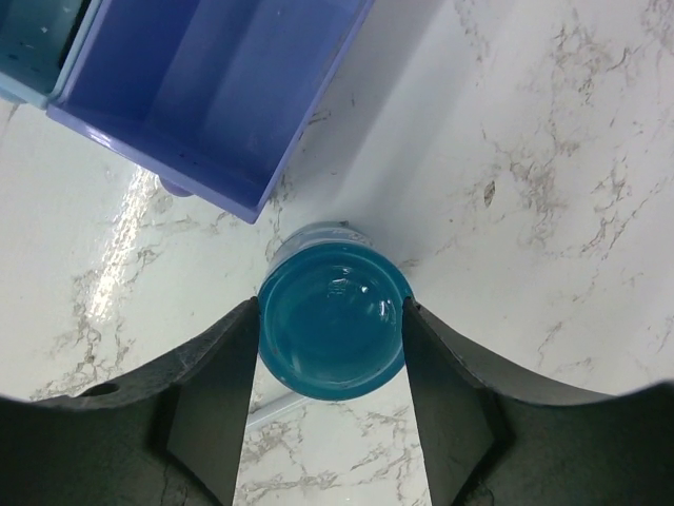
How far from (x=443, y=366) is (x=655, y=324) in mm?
228

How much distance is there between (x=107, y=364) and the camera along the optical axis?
0.230m

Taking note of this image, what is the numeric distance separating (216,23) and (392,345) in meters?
0.169

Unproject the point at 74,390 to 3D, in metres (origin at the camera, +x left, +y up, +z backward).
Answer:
(0.148, -0.078, -0.232)

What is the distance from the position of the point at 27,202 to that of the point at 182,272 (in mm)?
85

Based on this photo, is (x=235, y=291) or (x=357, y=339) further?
(x=235, y=291)

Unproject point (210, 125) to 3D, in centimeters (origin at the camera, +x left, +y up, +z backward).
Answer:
(6.2, 6.4, -20.4)

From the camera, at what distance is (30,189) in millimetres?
208

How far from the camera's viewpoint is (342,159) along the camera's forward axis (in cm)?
21.5

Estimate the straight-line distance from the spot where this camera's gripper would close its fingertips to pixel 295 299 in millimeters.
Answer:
16

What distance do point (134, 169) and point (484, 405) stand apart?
0.202 metres

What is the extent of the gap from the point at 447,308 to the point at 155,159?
170mm

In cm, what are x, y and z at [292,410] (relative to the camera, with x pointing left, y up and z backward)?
(2.5, -9.1, -23.9)

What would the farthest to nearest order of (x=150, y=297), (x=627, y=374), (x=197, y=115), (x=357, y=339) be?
1. (x=627, y=374)
2. (x=150, y=297)
3. (x=197, y=115)
4. (x=357, y=339)

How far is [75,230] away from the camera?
21.4cm

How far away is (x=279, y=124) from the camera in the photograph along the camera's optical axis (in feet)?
0.677

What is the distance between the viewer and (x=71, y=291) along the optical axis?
220mm

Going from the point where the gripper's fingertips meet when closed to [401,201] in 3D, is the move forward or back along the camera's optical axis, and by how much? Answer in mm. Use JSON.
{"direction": "forward", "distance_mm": 72}

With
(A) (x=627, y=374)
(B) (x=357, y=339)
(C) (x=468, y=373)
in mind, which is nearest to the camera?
(C) (x=468, y=373)

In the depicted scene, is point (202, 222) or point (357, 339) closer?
point (357, 339)

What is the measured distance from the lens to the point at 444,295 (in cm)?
23.3

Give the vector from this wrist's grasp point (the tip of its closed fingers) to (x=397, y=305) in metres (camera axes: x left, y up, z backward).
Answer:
(-0.026, 0.001, -0.009)

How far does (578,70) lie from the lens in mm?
212

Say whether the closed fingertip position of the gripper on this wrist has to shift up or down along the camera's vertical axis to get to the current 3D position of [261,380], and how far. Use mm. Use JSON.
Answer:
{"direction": "down", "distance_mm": 52}

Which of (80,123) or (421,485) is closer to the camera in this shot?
(80,123)

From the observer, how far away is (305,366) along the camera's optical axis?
0.531ft

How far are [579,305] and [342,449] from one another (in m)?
0.165
